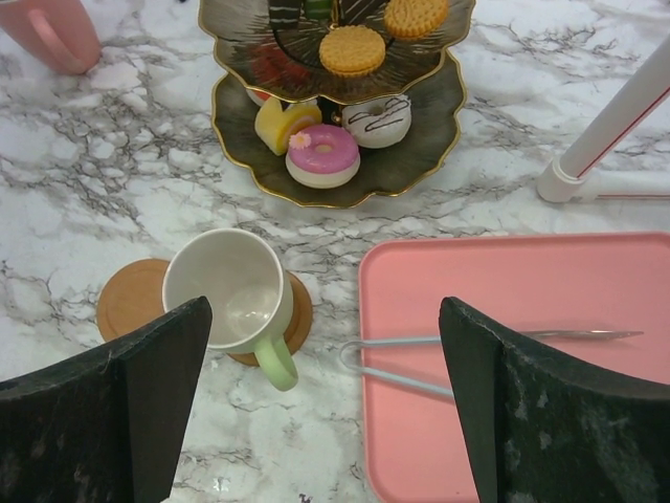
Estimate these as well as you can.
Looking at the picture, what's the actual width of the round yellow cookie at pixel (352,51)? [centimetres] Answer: 5
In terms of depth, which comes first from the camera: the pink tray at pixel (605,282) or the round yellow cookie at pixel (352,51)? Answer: round yellow cookie
